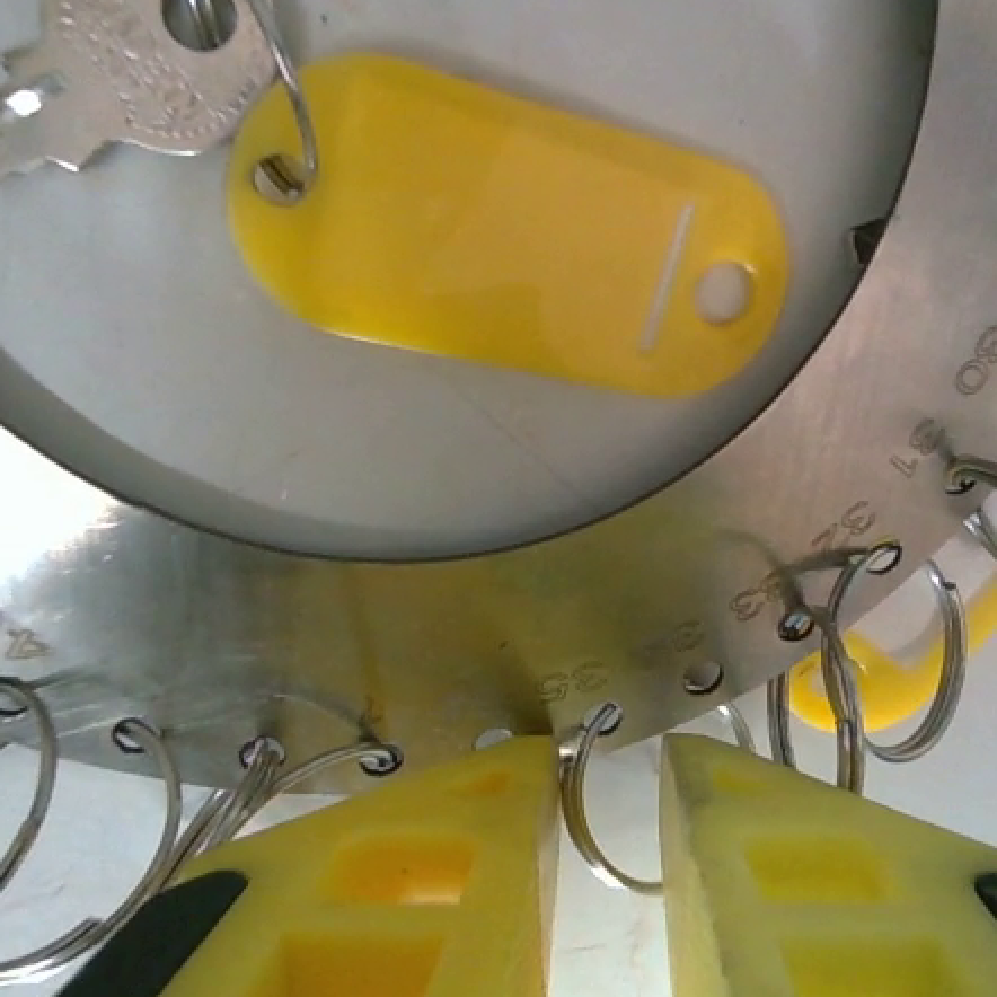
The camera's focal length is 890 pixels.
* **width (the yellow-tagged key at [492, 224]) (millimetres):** 22
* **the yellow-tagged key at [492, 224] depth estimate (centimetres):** 7
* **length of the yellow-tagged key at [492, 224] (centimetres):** 5
